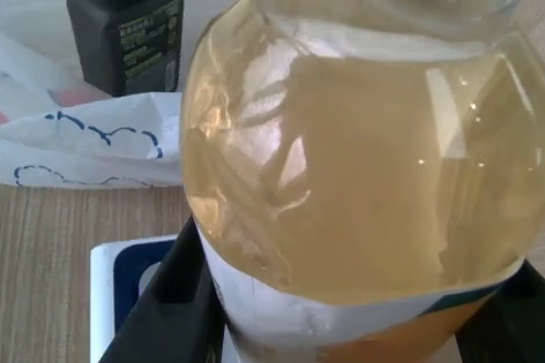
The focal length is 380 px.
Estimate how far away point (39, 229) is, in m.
0.227
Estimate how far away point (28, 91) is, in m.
0.188
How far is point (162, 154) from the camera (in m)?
0.221
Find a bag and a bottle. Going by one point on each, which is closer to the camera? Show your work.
Bag: at (46, 136), depth ~ 18.9 cm
Bottle: at (126, 29), depth ~ 22.7 cm
Depths: 18.9 < 22.7
Answer: bag
